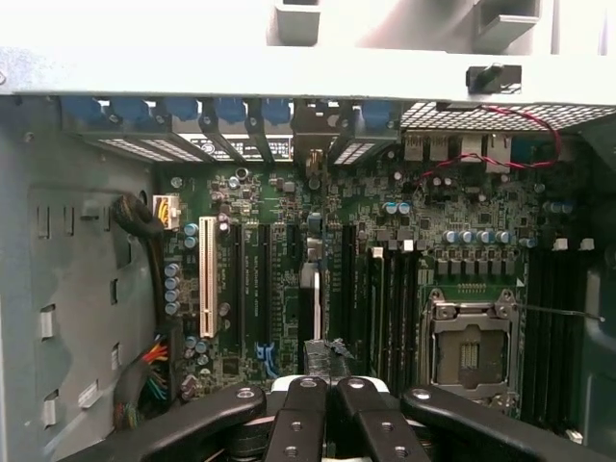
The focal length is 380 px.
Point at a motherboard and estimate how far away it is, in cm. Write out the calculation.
Position in the image: (395, 255)
Endpoints: (165, 263), (529, 280)
Size in pixels = sqrt((529 - 165)^2 + (280 - 263)^2) = 364 px
Real size ≈ 27.6 cm
Distance from the camera = focal length * real size / size in pixels = 380 * 27.6 / 364 = 28.8 cm
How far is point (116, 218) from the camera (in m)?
0.21
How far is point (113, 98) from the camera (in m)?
0.15
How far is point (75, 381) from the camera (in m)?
0.18
